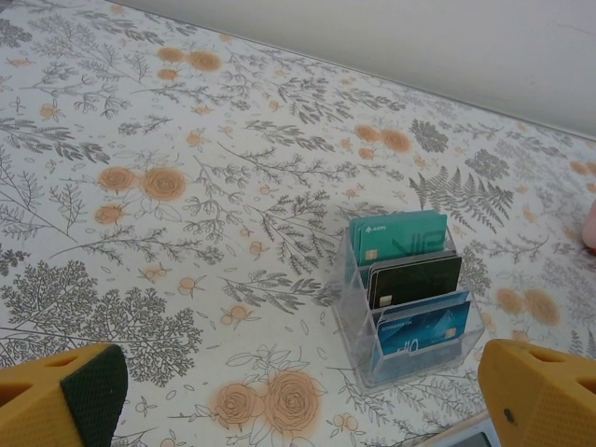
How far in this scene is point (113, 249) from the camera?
0.297 metres

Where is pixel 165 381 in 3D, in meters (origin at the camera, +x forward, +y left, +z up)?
(0.256, 0.093, -0.111)

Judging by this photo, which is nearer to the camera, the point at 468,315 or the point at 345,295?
the point at 345,295

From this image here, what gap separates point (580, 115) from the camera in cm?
65.1

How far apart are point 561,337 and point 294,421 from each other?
0.294 m

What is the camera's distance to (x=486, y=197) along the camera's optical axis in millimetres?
464

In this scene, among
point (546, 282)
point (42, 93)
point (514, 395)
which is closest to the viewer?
point (514, 395)

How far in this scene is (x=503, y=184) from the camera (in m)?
0.488

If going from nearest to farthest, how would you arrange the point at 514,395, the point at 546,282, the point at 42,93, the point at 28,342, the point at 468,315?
the point at 514,395 < the point at 28,342 < the point at 468,315 < the point at 42,93 < the point at 546,282

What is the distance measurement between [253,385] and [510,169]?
0.454 m

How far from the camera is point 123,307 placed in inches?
10.83

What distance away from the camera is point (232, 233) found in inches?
13.22

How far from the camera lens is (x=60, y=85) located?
1.229ft

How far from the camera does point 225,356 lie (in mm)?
277

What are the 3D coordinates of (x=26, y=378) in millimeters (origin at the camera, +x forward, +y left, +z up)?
(72, 54, -31)

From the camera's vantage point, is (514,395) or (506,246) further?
(506,246)

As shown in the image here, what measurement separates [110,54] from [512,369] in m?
0.488

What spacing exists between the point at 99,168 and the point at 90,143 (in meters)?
0.032

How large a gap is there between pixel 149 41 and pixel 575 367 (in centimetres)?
51.6

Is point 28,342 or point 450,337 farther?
point 450,337

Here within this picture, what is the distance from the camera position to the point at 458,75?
601 millimetres

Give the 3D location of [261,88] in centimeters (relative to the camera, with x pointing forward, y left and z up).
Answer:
(46.1, 4.6, 17.0)

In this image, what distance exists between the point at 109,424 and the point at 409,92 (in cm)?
56.6
